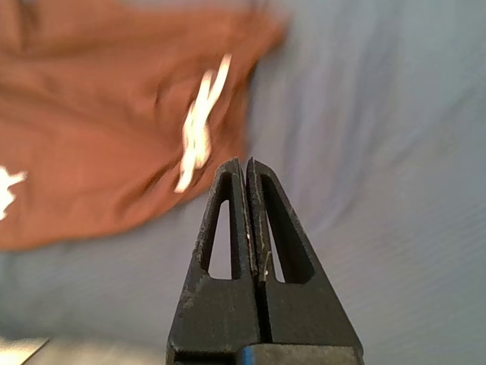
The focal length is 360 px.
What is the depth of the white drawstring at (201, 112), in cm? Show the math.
True size ≈ 14.9 cm
Endpoints: (185, 190), (211, 70)
Size in pixels = √((211 - 185)² + (190 - 70)²) = 123 px
Depth = focal length × true size / size in pixels = 360 × 14.9 / 123 = 43.6 cm
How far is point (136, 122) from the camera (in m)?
0.458
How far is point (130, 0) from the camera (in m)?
0.568
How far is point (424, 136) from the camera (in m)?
0.380
